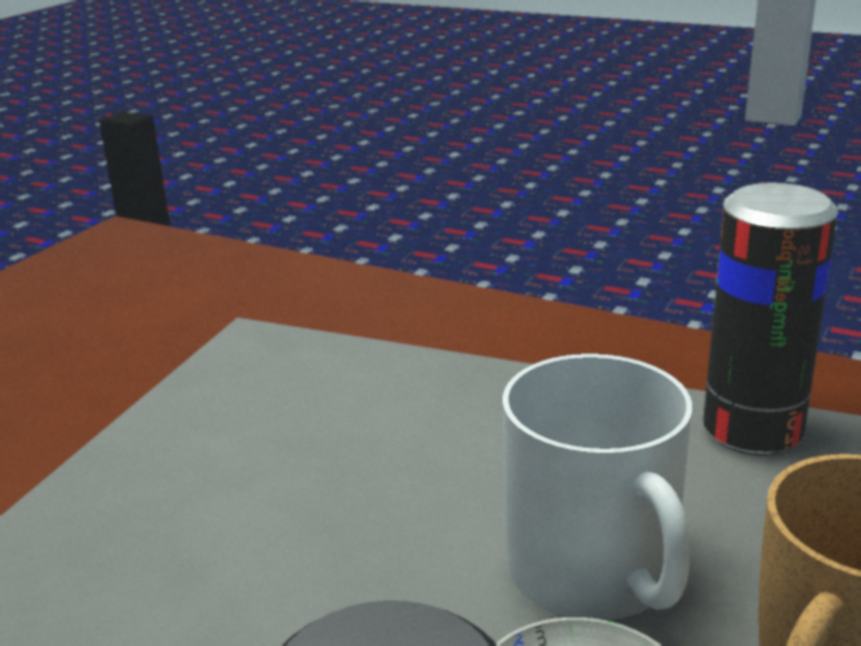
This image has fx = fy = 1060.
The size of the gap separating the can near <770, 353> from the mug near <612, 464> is 80 mm.
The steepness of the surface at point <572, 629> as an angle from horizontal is 63 deg.
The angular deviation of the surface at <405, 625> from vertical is 90 deg.
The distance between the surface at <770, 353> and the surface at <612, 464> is 152 mm.
